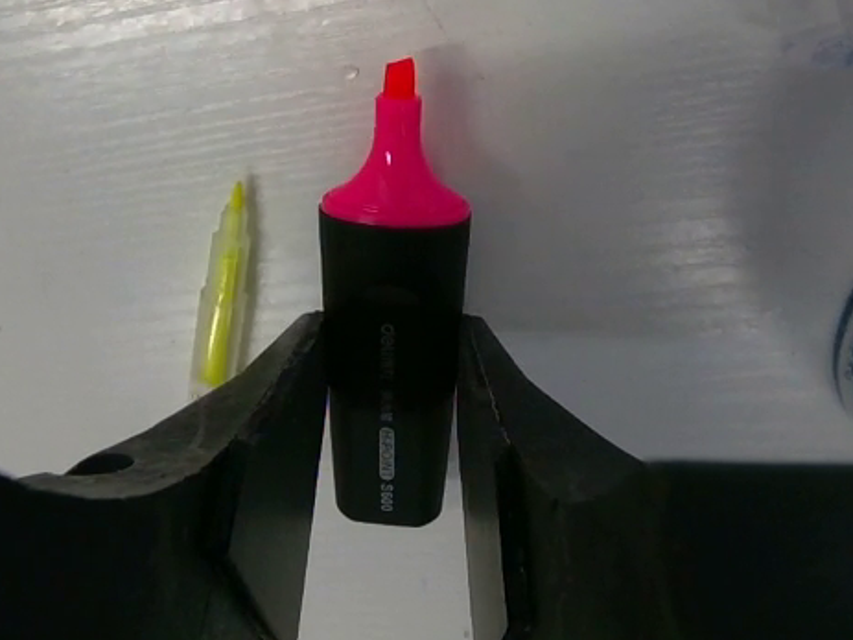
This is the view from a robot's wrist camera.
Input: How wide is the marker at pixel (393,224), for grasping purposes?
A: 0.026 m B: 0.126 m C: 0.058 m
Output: A
